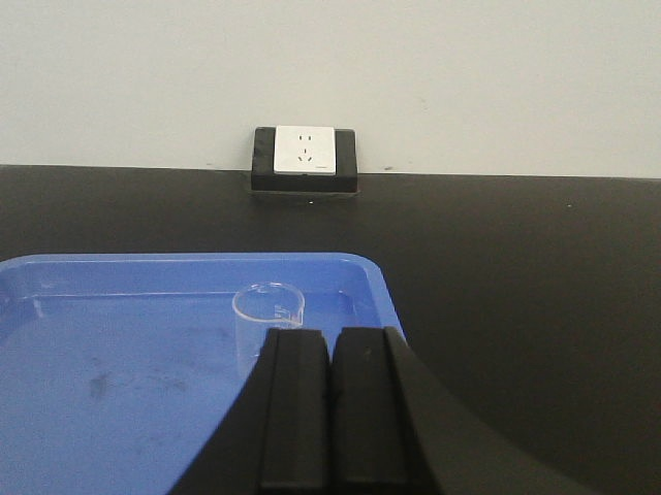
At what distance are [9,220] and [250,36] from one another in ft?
1.23

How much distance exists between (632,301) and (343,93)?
451 millimetres

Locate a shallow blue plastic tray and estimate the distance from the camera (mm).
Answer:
[103, 351], 383 mm

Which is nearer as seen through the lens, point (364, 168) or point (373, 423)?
point (373, 423)

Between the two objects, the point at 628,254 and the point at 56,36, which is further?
the point at 56,36

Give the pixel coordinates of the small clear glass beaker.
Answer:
[258,322]

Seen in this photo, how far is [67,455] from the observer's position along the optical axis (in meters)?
0.30

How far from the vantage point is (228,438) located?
77 mm

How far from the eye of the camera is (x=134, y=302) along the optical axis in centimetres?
43.9

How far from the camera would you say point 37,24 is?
26.78 inches

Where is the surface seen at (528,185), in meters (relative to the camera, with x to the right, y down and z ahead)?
(0.290, -0.066, 0.752)

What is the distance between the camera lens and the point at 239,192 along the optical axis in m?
0.69

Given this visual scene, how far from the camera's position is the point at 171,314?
426 mm

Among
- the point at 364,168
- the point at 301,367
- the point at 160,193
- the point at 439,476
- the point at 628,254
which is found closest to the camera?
the point at 439,476

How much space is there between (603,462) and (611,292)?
0.22 metres

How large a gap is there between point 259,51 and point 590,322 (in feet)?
1.73

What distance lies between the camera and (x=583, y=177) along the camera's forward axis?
79.4cm

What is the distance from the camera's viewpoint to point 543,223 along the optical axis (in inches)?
24.71

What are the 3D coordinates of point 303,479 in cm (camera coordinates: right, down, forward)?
(-0.4, 3.3, 6.9)

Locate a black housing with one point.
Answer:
[346,155]
